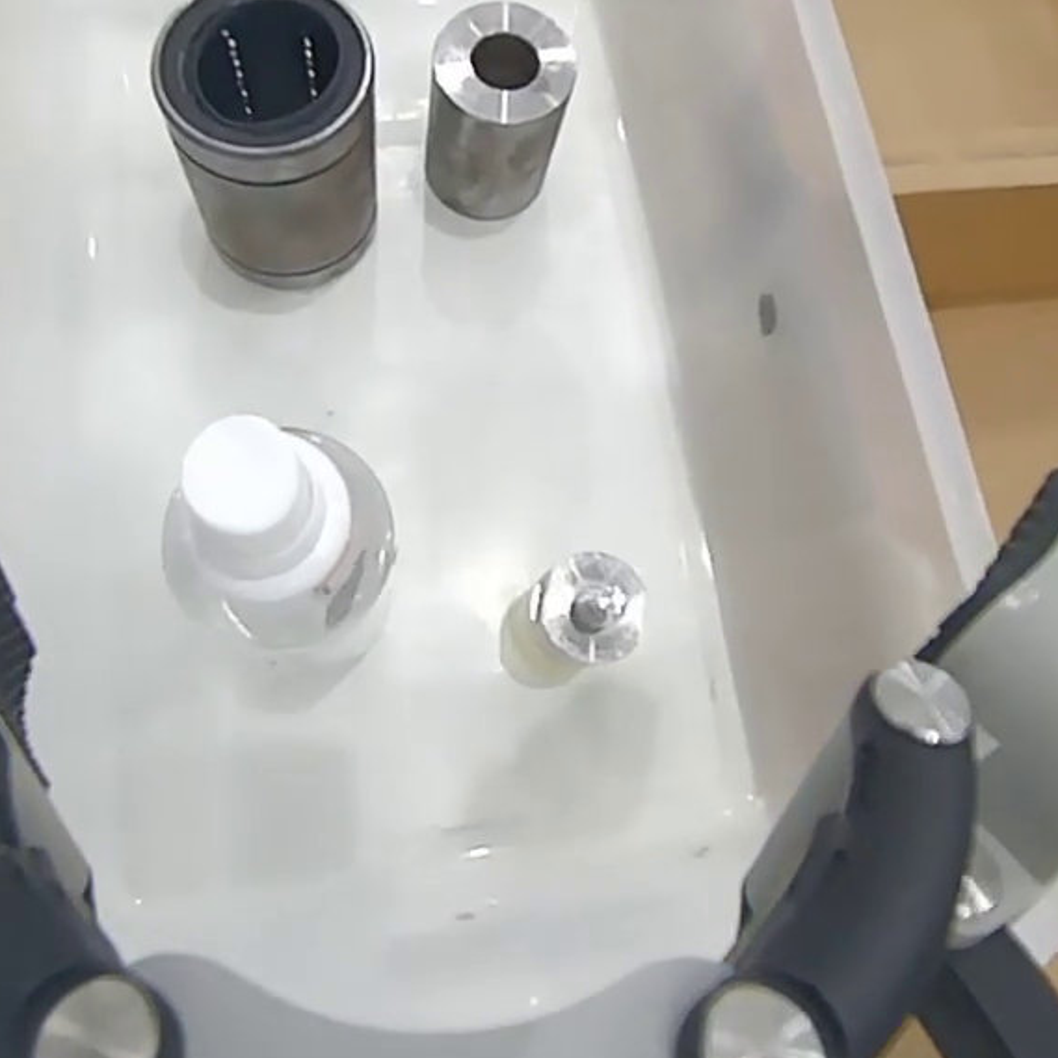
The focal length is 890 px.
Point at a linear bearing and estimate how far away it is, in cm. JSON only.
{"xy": [268, 127], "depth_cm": 20.1}
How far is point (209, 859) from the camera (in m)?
0.23
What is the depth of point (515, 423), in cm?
26.0
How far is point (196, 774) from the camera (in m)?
0.23
